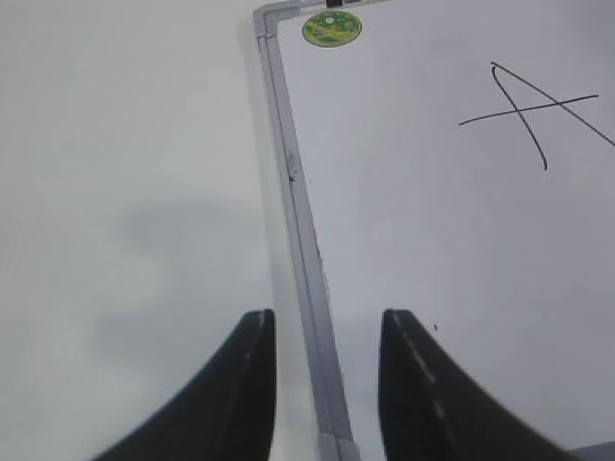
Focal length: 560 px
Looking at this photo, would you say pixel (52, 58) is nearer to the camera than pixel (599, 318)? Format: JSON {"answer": false}
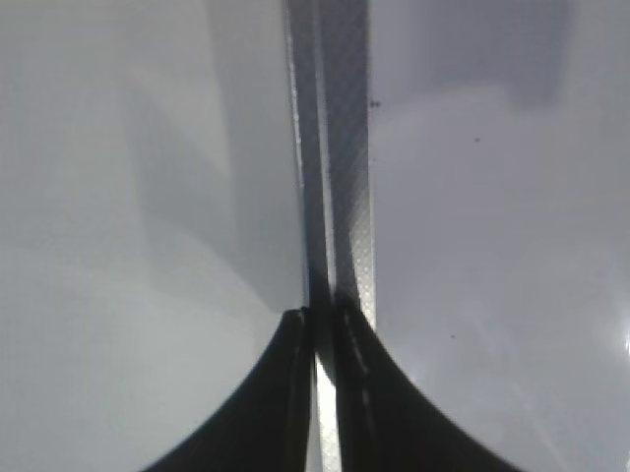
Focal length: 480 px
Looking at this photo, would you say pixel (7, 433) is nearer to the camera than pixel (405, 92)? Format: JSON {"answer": false}
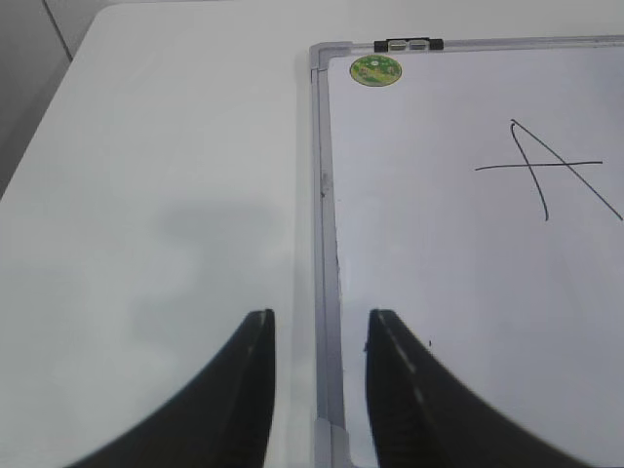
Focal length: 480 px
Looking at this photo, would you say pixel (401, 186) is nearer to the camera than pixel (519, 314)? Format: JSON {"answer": false}
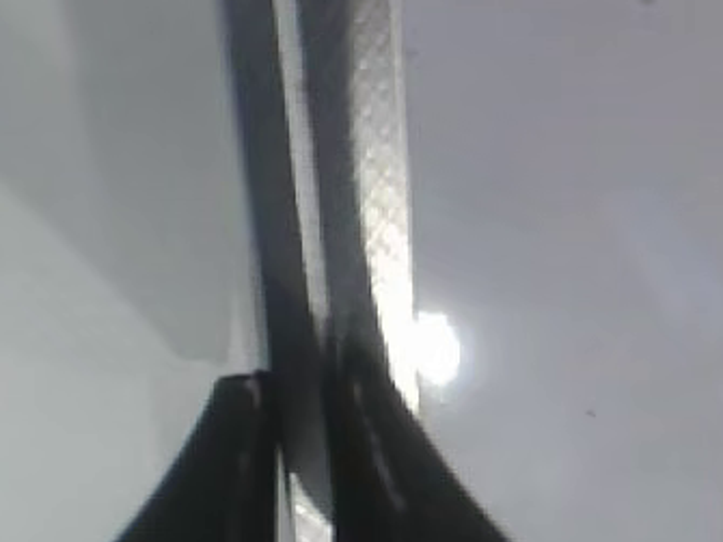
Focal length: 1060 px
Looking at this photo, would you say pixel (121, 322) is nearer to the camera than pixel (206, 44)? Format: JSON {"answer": false}
